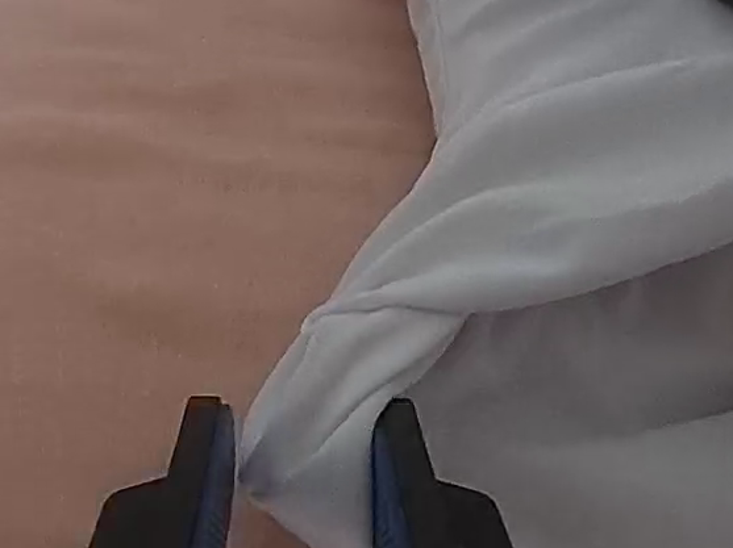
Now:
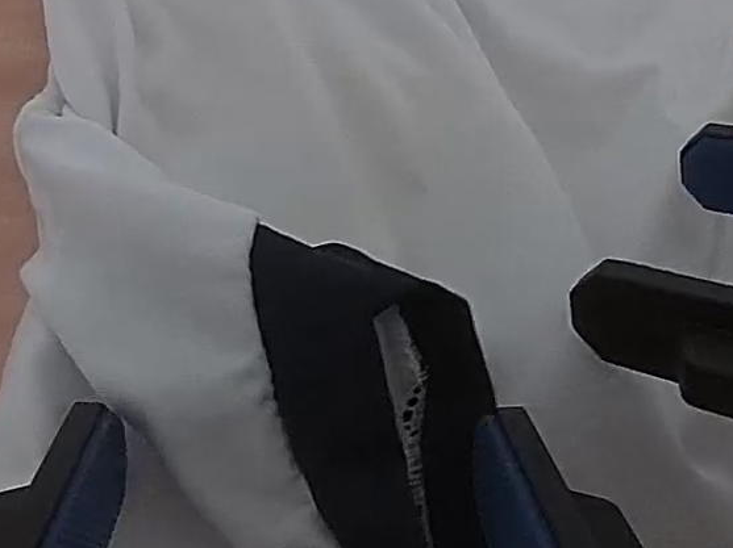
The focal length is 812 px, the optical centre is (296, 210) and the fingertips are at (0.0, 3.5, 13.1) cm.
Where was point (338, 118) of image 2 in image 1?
[575, 33]
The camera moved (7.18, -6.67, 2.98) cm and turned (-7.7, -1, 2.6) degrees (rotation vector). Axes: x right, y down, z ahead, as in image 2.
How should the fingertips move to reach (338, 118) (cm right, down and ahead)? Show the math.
In image 1: (575, 33)
Lens distortion: too large to triangulate
Depth ≈ 16.2 cm
Right of the camera = (x - centre x) * depth / focal length = (338 - 296) * 16.2 / 812 = 0.8 cm
Down from the camera = (y - centre y) * depth / focal length = (118 - 210) * 16.2 / 812 = -1.8 cm
From the fingertips = (right, down, depth) - fingertips = (0.8, -1.8, 16.2) - (0.0, 3.5, 13.1) = (0.8, -5.3, 3.1) cm
If I closed now, would that point be between the fingertips? no
